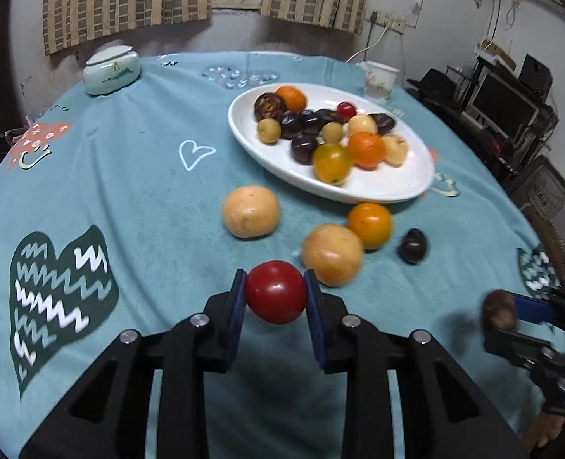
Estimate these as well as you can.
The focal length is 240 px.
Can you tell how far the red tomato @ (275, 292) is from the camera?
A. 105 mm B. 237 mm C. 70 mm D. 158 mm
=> A. 105 mm
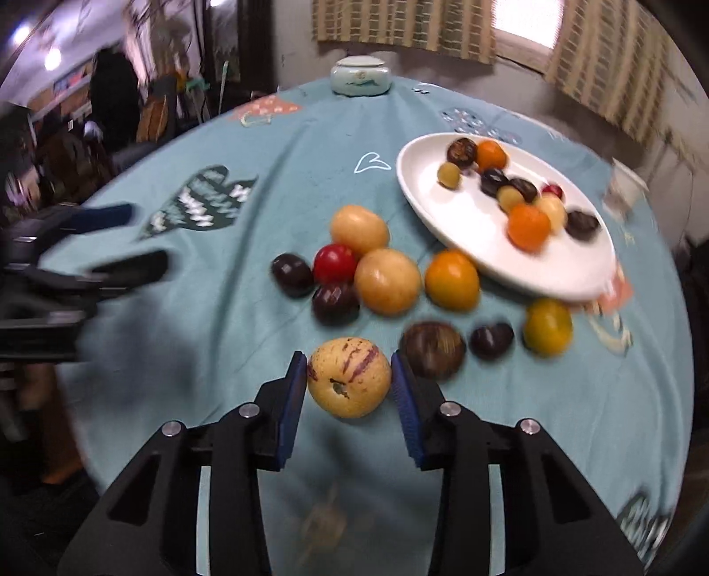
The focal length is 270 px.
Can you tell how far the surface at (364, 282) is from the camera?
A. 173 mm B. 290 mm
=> A. 173 mm
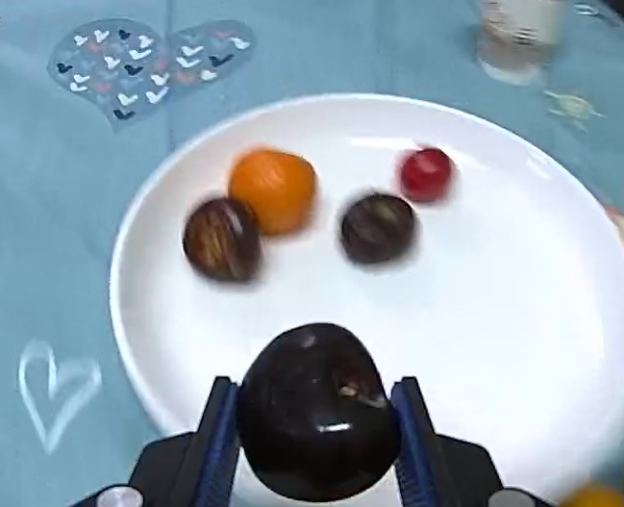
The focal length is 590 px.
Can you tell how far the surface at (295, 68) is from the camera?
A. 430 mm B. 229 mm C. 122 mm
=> A. 430 mm
